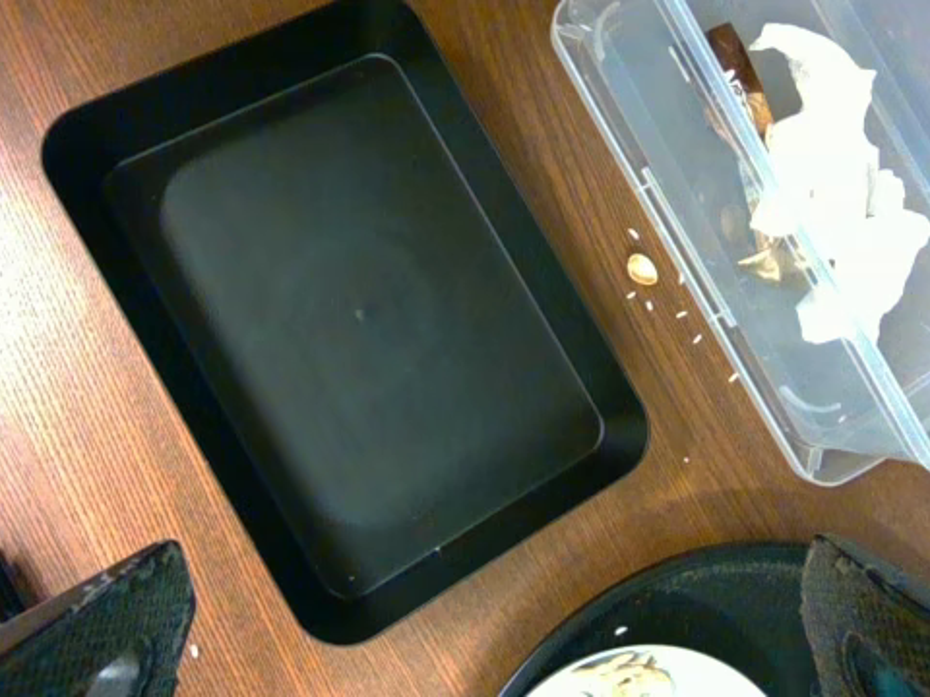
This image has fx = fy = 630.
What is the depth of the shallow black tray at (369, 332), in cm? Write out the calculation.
Actual size ~ 28.1 cm
Edges: (211, 55), (493, 556)
Size in pixels = sqrt((493 - 211)**2 + (556 - 55)**2) = 575 px
Distance = focal length * actual size / size in pixels = 630 * 28.1 / 575 = 30.8 cm
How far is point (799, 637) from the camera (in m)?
0.353
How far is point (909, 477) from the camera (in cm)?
38.4
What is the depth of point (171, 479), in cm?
30.4
